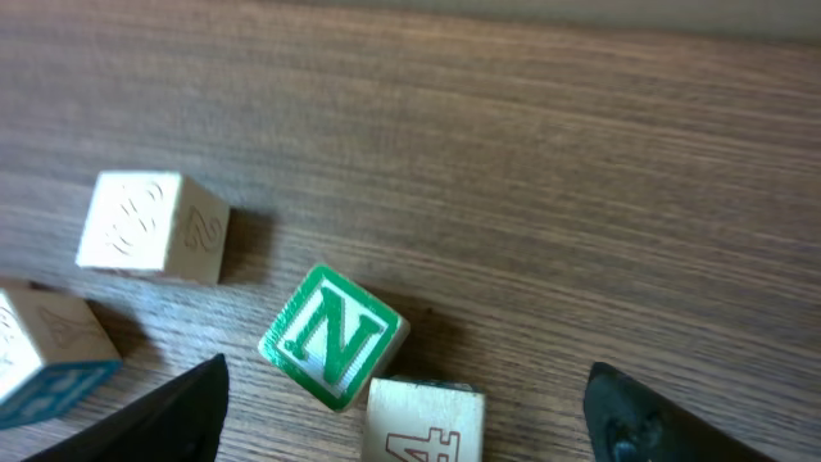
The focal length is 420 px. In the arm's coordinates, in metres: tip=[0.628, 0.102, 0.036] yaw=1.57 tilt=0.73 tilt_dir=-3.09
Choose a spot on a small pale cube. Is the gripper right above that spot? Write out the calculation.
Small pale cube: at (60, 359)
Spot straight below the gripper: (408, 379)
Offset right in the picture ≈ -0.103 m
Offset up in the picture ≈ 0.005 m
Picture right, in the arm's axes = (cos(yaw), sin(yaw)) = (cos(1.57), sin(1.57)) = (0.001, 1.000)
Picture up, in the arm's axes = (-sin(yaw), cos(yaw)) = (-1.000, 0.001)
Move = offset right × picture right + offset up × picture up = -0.103 × (0.001, 1.000) + 0.005 × (-1.000, 0.001) = (-0.005, -0.103) m
New position = tip + move = (0.628, 0.102) + (-0.005, -0.103) = (0.623, -0.001) m
Distance to move = √((-0.005)² + (-0.103)²) = 0.103 m
Lined up (within 0.02 m)? 0.103 ≥ 0.02, so no
